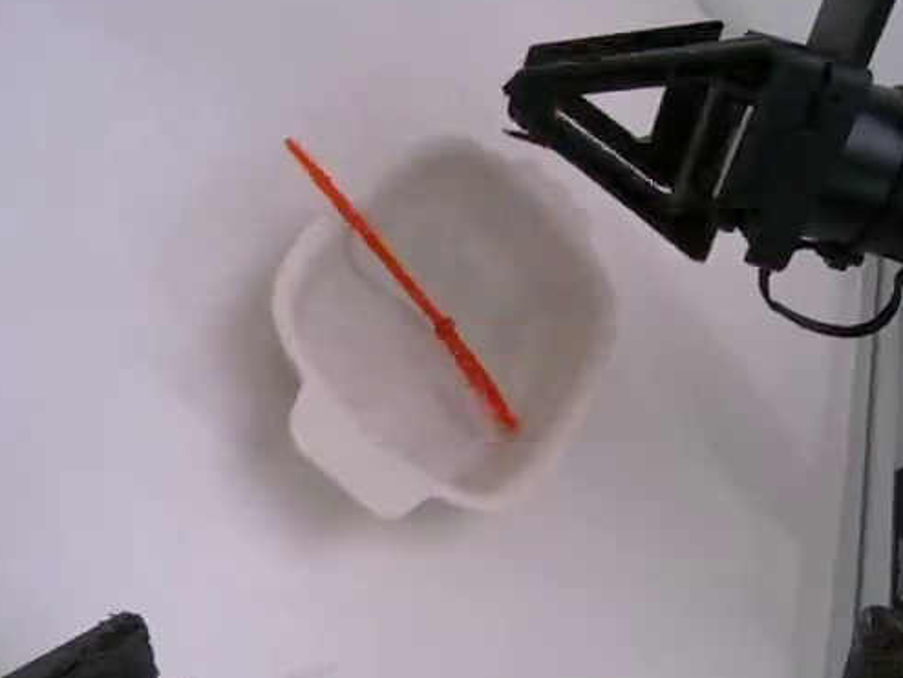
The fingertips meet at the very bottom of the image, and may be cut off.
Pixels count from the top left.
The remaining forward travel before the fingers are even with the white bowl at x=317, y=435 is 0.154 metres.
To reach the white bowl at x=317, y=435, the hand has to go left.
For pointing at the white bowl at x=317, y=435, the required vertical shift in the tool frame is down.
